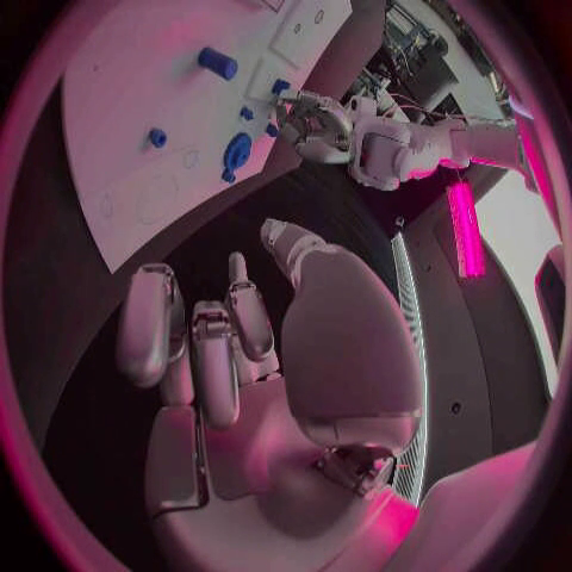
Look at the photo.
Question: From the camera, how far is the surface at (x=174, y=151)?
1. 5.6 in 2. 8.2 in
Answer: 1

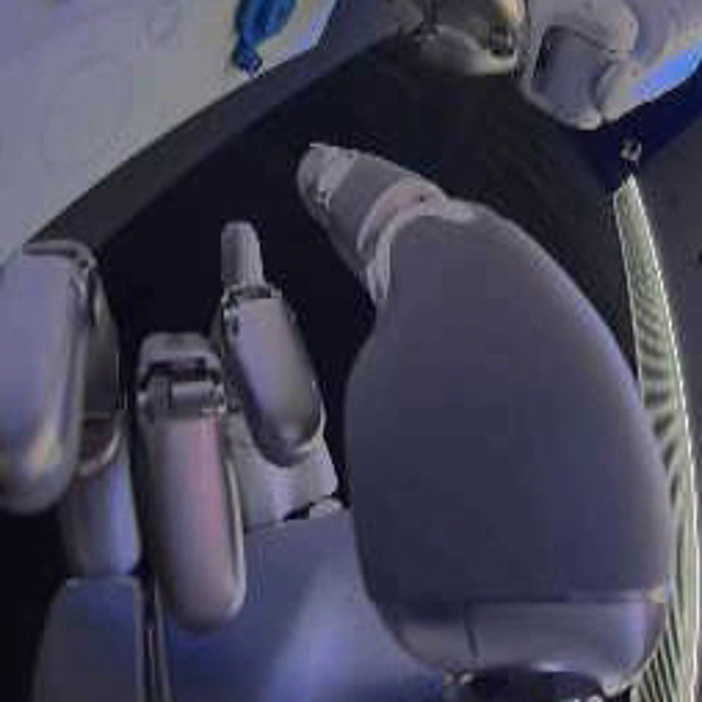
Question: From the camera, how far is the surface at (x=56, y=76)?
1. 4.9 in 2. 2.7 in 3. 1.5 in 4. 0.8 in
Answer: 1

